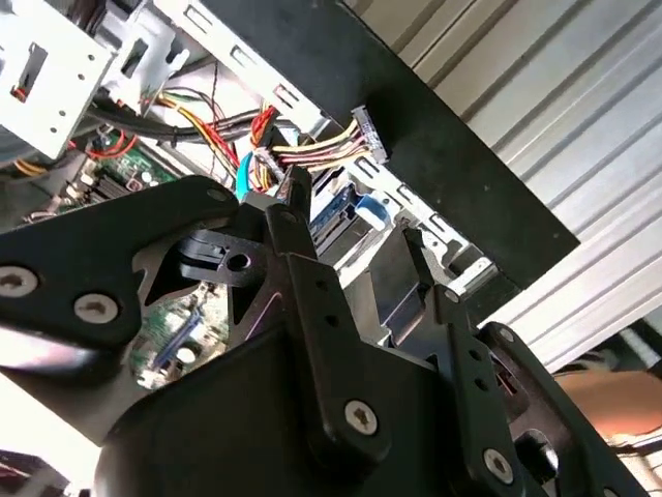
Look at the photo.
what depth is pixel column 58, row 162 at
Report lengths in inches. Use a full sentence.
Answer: The camera is separated from pixel column 58, row 162 by 13.3 inches.
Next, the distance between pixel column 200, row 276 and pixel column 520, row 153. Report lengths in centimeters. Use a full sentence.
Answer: The real-world distance between pixel column 200, row 276 and pixel column 520, row 153 is approximately 33.0 centimeters.
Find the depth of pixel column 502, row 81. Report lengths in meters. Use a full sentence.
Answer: In camera coordinates, pixel column 502, row 81 has a depth of 0.325 meters.
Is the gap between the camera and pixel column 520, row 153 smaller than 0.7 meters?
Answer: Yes
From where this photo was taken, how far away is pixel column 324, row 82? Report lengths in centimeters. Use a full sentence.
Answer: Seen from the camera, pixel column 324, row 82 lies at a depth of 16.4 centimeters.
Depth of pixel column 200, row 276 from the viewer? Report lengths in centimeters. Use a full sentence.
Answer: In this image, the depth of pixel column 200, row 276 is roughly 10.4 centimeters.
